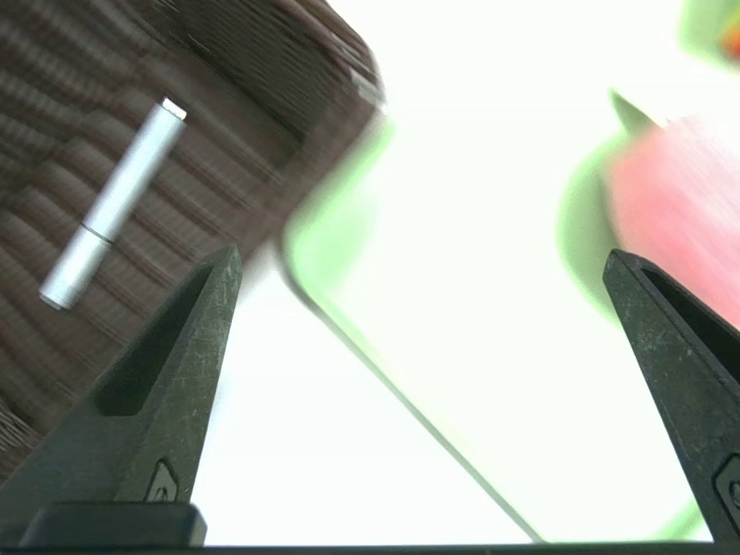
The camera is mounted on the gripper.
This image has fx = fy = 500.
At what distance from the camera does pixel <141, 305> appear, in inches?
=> 11.5 in
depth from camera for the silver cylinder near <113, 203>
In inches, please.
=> 11.9 in
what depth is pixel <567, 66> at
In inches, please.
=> 11.8 in
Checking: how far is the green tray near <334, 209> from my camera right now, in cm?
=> 30.1 cm
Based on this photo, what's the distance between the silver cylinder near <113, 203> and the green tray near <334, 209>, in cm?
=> 13.3 cm
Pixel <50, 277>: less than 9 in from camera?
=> No
